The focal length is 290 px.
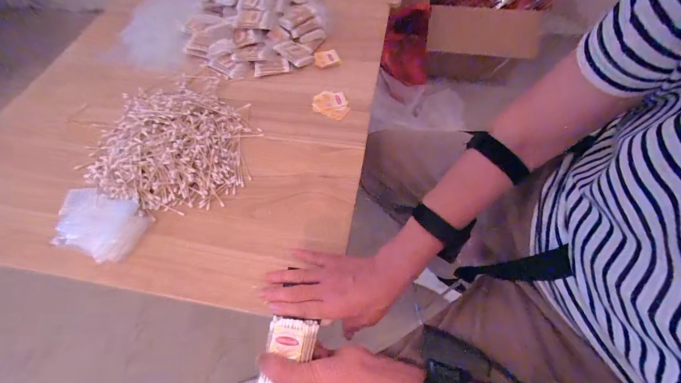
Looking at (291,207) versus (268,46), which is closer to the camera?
(291,207)

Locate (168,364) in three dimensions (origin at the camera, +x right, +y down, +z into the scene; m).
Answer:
(-0.475, 0.477, 0.806)

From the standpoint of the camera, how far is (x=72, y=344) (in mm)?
792

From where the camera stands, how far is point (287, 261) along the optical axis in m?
0.419

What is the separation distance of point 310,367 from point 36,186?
1.820ft

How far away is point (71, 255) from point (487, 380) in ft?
1.909

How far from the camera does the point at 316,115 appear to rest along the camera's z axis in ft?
1.861

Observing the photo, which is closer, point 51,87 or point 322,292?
point 322,292

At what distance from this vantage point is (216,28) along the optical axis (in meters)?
0.654

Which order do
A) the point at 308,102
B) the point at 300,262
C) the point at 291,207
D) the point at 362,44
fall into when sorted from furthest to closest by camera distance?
the point at 362,44
the point at 308,102
the point at 291,207
the point at 300,262

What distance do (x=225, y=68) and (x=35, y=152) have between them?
38.1 cm

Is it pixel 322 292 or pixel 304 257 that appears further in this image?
pixel 304 257

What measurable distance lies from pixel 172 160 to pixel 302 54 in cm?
35.4

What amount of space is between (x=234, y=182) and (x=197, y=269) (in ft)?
0.487

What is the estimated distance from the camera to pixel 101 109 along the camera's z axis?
0.591m

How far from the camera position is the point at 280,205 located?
0.468m

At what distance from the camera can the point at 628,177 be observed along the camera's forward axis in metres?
0.221

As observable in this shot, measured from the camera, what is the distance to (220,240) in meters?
0.441

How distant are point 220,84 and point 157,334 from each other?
0.725 m

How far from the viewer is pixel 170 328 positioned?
853 millimetres

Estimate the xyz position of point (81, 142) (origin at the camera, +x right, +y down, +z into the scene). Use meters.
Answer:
(-0.502, -0.095, 0.564)

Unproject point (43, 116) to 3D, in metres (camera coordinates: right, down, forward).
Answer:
(-0.579, -0.145, 0.568)

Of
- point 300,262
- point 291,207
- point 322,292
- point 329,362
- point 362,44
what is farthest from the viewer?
point 362,44
